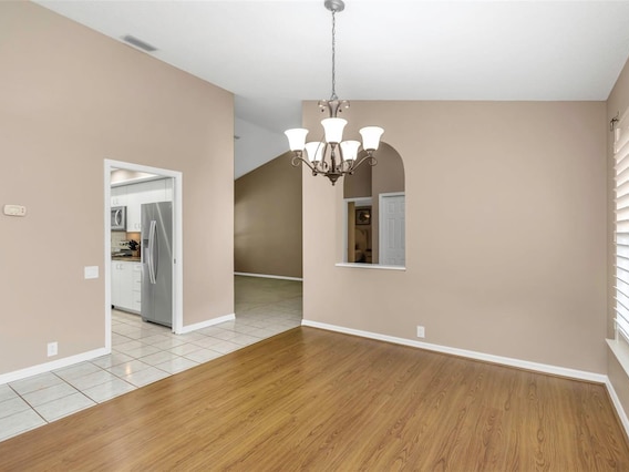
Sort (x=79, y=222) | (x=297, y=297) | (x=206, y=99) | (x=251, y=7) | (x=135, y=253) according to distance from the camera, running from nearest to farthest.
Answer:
(x=251, y=7) < (x=79, y=222) < (x=206, y=99) < (x=135, y=253) < (x=297, y=297)

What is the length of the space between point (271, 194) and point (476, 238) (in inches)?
304

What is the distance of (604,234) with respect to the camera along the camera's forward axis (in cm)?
331

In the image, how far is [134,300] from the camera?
5557 millimetres

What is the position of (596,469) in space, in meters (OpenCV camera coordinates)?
(1.73, 1.43, 2.12)

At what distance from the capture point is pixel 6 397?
2880 millimetres

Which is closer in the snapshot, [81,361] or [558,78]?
[558,78]

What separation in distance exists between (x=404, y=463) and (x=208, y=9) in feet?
12.1

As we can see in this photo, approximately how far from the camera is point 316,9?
8.95 ft

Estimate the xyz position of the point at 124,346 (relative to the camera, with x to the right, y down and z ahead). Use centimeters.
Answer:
(-228, 132, 418)

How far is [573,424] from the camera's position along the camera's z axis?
259 cm

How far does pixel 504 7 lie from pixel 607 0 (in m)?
0.56

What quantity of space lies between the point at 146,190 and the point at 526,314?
5.40 meters

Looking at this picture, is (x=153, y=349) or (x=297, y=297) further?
(x=297, y=297)

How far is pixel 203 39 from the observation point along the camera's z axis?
3506 millimetres

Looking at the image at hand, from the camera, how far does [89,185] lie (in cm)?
367

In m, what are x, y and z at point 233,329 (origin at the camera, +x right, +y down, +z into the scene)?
(-1.15, 1.32, 4.91)

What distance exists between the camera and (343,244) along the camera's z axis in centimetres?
502

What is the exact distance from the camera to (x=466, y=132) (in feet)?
12.9

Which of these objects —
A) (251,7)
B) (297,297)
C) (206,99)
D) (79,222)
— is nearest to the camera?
(251,7)

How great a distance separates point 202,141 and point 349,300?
3031 millimetres

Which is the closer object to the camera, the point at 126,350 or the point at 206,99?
the point at 126,350

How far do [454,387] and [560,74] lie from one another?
9.60ft
